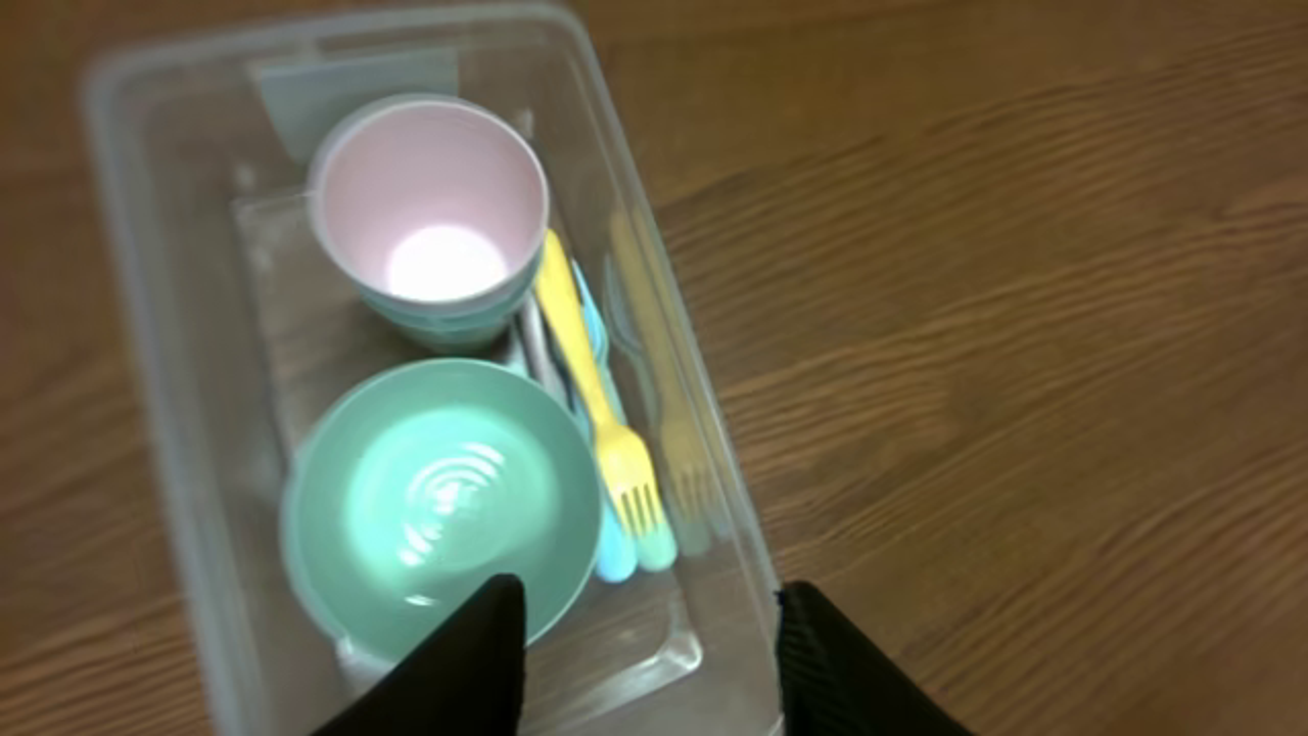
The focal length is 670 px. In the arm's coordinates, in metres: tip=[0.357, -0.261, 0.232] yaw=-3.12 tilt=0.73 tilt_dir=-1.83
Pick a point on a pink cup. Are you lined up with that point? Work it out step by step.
Pink cup: pixel (430, 195)
Spot straight below the gripper: (539, 553)
Error right in the image: about -0.050 m
Error up in the image: about 0.123 m
Image right, in the arm's axes = (cos(yaw), sin(yaw)) = (cos(-3.12), sin(-3.12)) = (-1.000, -0.022)
Image up, in the arm's axes = (-sin(yaw), cos(yaw)) = (0.022, -1.000)
Move = error right * image right + error up * image up = -0.050 * (-1.000, -0.022) + 0.123 * (0.022, -1.000) = (0.053, -0.122) m
New position = tip + move = (0.357, -0.261) + (0.053, -0.122) = (0.410, -0.383) m
Length of the move = sqrt(0.053^2 + (-0.122)^2) = 0.133 m
Lined up (within 0.02 m)? 0.133 >= 0.02, so no
